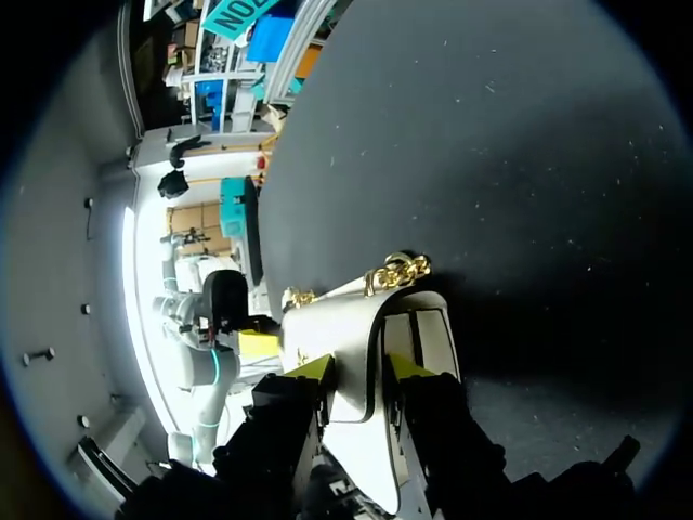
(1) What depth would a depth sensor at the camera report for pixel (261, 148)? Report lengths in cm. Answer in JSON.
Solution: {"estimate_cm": 288.0}
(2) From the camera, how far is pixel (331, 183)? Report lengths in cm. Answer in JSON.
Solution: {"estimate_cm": 21.5}
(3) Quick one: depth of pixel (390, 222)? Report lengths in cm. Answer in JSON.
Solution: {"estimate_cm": 14.8}
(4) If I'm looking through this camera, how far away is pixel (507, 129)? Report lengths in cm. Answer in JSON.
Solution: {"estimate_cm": 6.9}
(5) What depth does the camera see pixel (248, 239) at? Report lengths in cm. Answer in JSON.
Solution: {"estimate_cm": 125.0}
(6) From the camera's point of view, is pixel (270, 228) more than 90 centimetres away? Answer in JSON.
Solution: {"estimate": false}
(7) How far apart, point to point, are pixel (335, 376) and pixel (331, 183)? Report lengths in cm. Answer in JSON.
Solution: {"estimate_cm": 17.6}
